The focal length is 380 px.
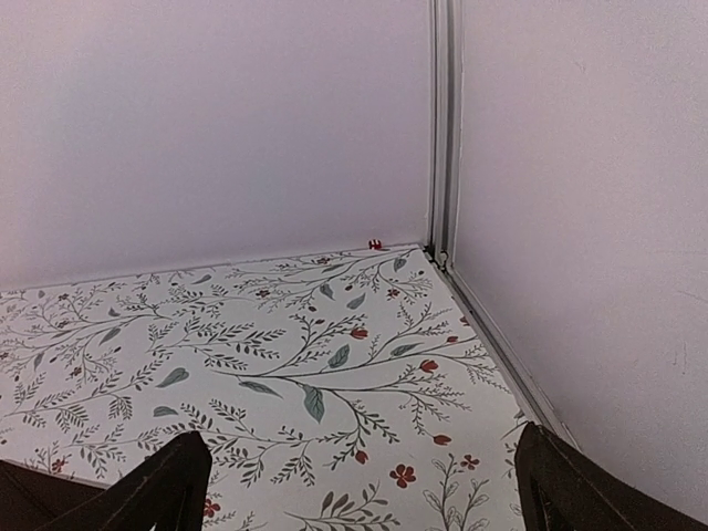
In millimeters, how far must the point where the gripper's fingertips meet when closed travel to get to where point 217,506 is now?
169

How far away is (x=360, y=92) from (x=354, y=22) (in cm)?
8.8

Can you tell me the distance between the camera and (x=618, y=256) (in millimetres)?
204

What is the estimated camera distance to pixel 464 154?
0.439m

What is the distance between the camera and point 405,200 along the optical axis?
0.503 m

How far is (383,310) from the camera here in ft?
1.225

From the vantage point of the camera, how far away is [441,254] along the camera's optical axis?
1.677ft

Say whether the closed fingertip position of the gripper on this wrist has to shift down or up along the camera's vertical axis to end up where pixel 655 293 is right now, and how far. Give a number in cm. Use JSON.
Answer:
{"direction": "up", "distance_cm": 3.5}

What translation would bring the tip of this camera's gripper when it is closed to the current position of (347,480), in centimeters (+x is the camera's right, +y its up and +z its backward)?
(-0.7, -8.6, -12.0)

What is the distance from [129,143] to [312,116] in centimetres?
23.4

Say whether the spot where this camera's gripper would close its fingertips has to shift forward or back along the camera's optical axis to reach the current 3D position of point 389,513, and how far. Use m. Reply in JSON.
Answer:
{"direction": "forward", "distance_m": 0.098}

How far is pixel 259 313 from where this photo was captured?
14.75 inches

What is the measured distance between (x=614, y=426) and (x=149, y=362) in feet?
1.263

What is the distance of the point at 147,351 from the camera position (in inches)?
12.71

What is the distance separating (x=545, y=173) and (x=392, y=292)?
0.653 feet

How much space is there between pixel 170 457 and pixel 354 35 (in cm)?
44.8

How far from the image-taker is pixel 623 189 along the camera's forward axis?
0.638 feet

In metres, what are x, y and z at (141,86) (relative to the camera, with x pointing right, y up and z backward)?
(-0.259, 0.213, -0.370)

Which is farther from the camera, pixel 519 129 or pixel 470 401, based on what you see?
pixel 519 129

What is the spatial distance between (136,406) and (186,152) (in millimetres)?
301

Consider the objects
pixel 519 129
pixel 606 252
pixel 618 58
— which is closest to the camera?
pixel 618 58

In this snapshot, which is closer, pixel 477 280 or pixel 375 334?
pixel 375 334

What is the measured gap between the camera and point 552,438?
7.8 centimetres

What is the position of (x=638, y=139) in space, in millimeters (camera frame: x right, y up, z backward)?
(170, 74, -175)

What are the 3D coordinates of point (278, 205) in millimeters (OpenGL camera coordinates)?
(-99, 75, -473)

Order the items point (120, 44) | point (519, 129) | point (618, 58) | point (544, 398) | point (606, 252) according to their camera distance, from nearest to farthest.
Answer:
point (618, 58)
point (606, 252)
point (544, 398)
point (519, 129)
point (120, 44)

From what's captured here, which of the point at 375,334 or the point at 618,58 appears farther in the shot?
the point at 375,334
